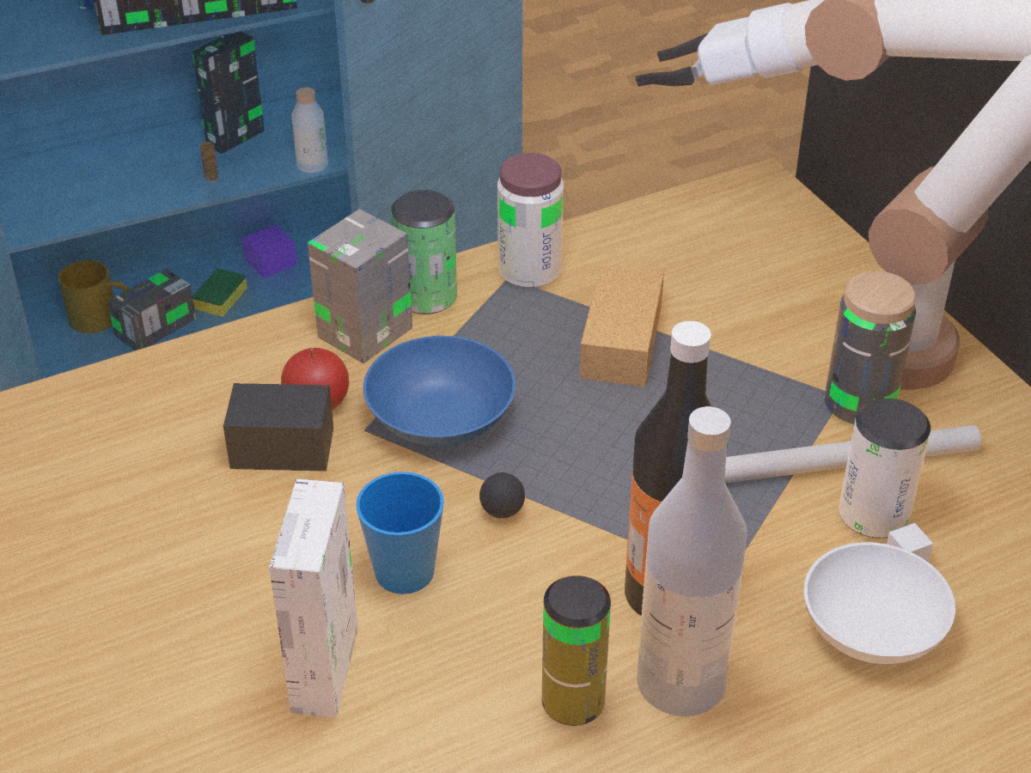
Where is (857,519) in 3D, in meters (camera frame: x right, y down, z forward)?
(0.315, 0.122, 1.491)

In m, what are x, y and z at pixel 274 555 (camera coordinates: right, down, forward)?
(-0.184, 0.129, 1.241)

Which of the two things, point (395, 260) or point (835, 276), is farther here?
point (835, 276)

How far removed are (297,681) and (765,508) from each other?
0.479 metres

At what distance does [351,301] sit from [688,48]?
44.5 cm

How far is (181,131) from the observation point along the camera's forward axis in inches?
108.61

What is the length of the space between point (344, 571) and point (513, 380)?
1.103ft

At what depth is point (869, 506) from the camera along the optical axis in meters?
1.473

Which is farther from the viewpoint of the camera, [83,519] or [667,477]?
[83,519]

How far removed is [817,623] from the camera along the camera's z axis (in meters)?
1.374

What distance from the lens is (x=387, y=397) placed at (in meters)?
1.620

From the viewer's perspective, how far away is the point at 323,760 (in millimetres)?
1318

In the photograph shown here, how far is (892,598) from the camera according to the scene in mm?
1441

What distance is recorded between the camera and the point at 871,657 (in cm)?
135.4

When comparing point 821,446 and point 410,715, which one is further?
point 821,446

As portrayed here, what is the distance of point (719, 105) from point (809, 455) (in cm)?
196.3

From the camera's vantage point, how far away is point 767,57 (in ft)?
5.244
